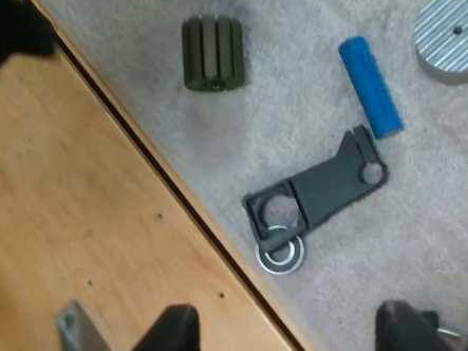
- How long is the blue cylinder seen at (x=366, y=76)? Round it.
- Approx. 7 centimetres
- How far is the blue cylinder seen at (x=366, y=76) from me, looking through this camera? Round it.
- Approx. 40 centimetres
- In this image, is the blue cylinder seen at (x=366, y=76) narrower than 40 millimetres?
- Yes
